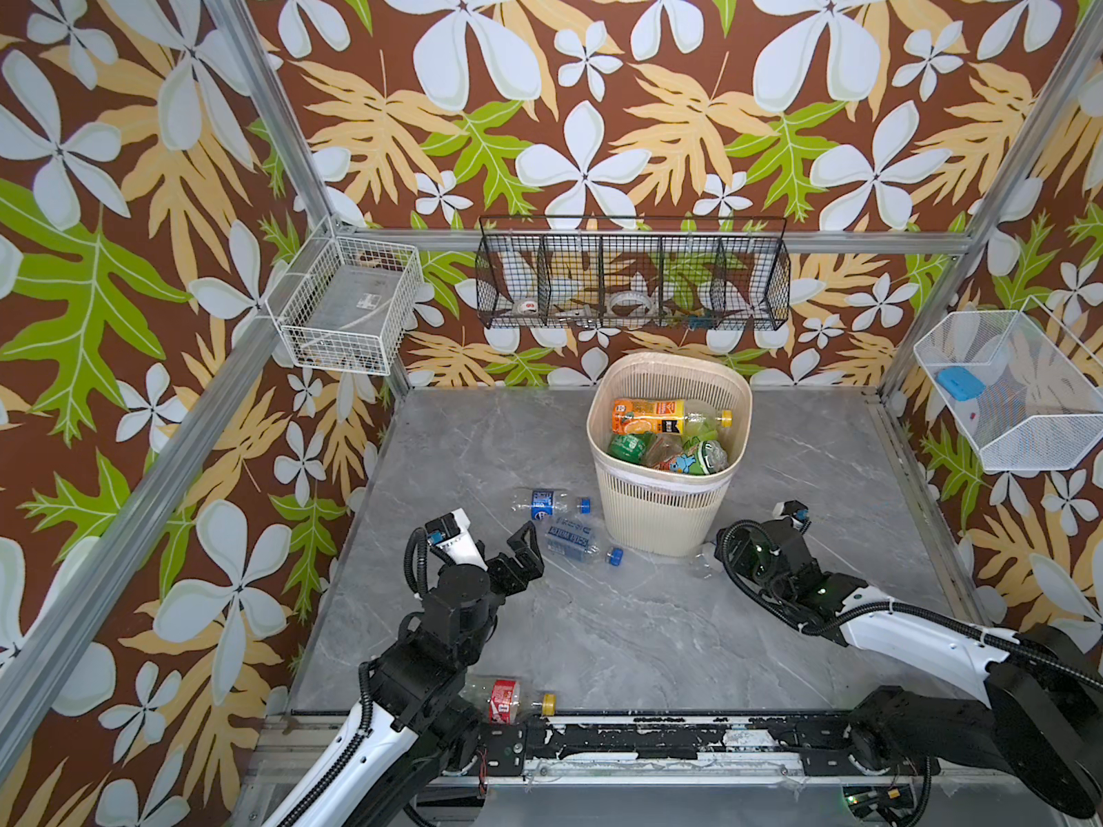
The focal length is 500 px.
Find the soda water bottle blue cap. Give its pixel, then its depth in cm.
(571, 538), 92.0 cm
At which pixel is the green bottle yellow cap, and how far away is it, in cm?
(629, 446), 89.2 cm
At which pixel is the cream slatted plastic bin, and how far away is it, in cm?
(658, 523), 93.7 cm
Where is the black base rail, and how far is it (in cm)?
(848, 742), 74.0 cm
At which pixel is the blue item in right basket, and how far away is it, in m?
(964, 385), 0.875 m
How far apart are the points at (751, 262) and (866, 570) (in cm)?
61.7
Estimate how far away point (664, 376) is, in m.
0.896
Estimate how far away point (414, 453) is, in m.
1.111
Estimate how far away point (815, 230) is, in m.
0.942
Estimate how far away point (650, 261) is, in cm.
96.1
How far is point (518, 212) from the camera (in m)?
0.917
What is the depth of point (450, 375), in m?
1.240
